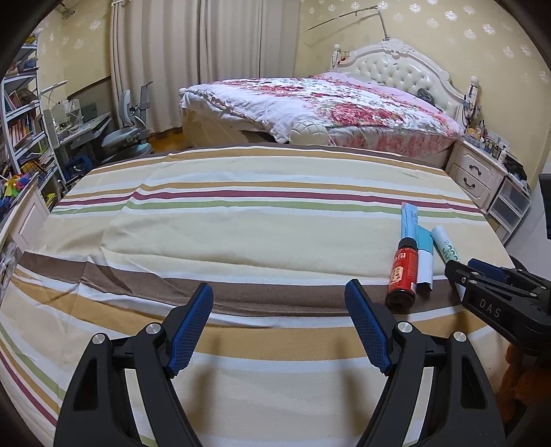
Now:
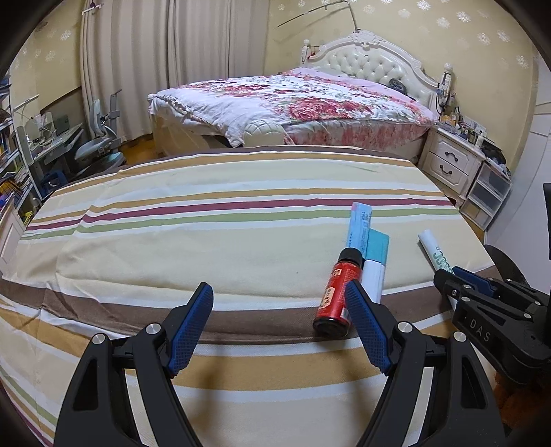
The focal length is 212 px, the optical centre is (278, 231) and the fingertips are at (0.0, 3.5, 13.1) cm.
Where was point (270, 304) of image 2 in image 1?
[343, 280]
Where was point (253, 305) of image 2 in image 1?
[329, 281]
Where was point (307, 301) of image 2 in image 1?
[375, 280]
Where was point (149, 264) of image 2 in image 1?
[220, 241]
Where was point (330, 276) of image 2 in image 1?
[395, 259]
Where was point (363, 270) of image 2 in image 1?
[418, 257]
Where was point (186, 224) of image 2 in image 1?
[257, 207]
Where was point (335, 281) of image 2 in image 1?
[402, 262]
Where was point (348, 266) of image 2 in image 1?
[410, 251]
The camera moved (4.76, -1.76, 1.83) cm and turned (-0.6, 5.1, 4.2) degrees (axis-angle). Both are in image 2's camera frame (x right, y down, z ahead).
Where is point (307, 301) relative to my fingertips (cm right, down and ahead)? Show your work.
In image 1: (375, 280)
Lens distortion: too large to triangulate
Estimated depth ≈ 14.7 cm
Right of the camera ≈ 2.1 cm
Down from the camera ≈ 5.1 cm
From the fingertips = (right, down, depth) - fingertips = (2.1, 5.1, 14.7) - (0.0, 3.5, 13.1) = (2.1, 1.6, 1.6) cm
Is that point where the fingertips would close? no
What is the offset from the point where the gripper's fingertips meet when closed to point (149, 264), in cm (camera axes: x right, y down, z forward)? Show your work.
In image 1: (220, 241)
Lens distortion: too large to triangulate
Estimated depth ≈ 16.2 cm
Right of the camera ≈ -11.5 cm
Down from the camera ≈ 3.0 cm
From the fingertips = (right, down, depth) - fingertips = (-11.5, 3.0, 16.2) - (0.0, 3.5, 13.1) = (-11.5, -0.5, 3.1) cm
Is that point where the fingertips would close? no
